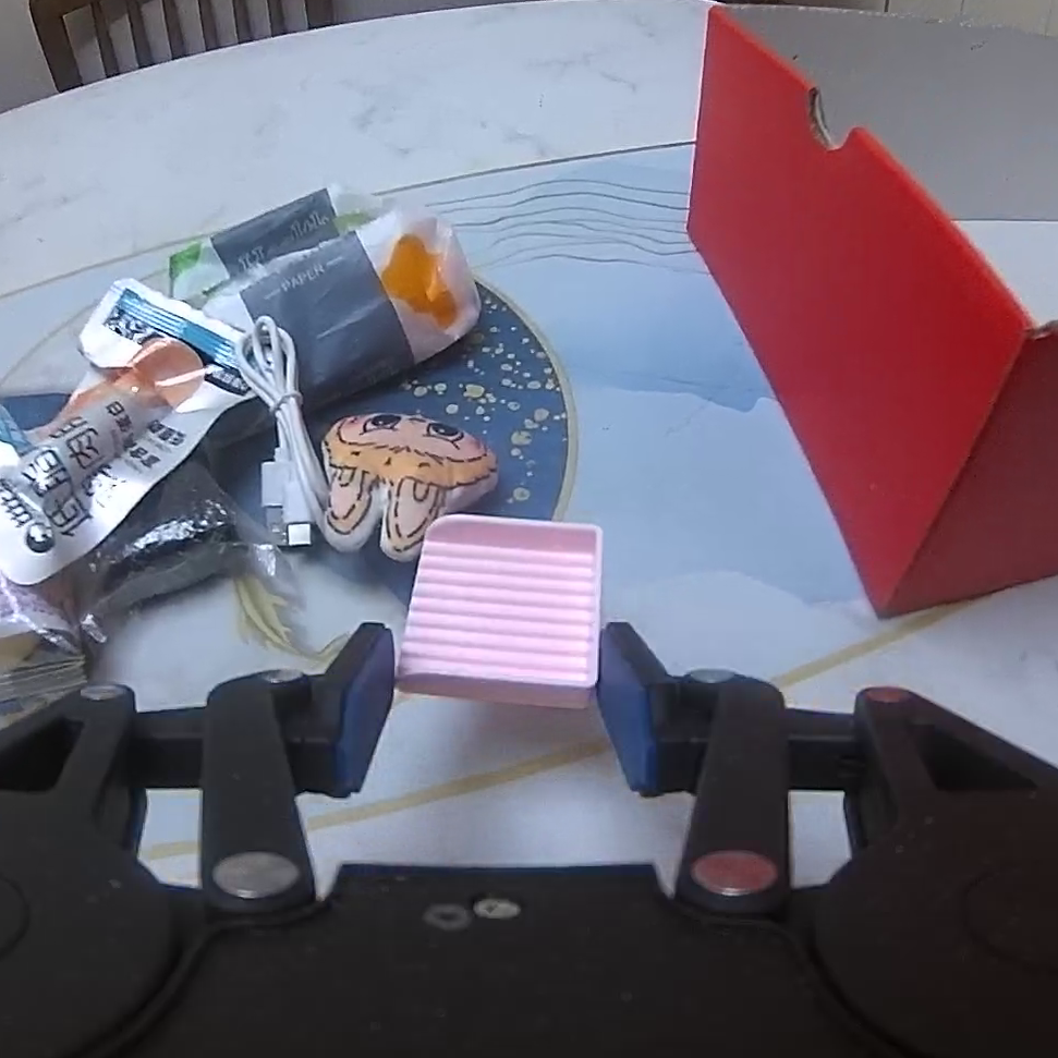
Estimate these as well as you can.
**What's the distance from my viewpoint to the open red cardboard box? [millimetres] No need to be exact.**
168

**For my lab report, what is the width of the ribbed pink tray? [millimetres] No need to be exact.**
39

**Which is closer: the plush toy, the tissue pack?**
plush toy

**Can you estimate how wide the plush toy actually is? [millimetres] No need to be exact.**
49

